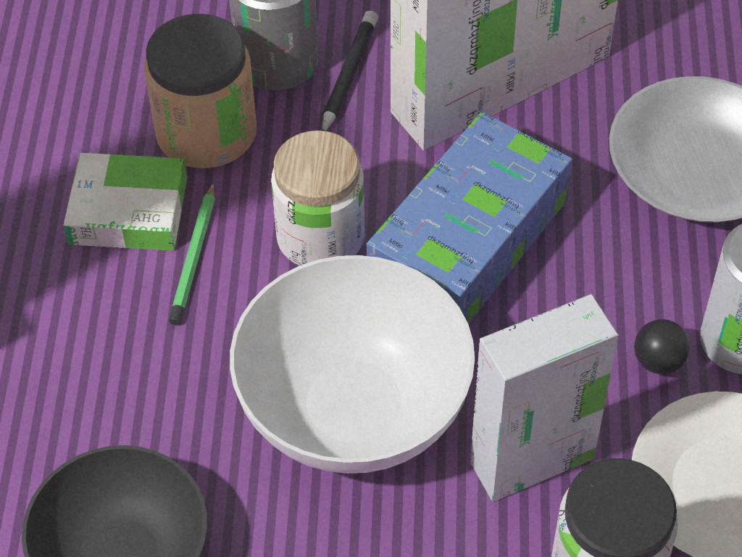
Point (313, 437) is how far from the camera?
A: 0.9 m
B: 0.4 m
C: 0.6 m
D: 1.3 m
D
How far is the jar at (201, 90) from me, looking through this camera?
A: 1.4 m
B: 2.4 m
A
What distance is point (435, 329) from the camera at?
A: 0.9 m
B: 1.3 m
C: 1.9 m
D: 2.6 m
B
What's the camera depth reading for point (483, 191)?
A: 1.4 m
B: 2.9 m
A
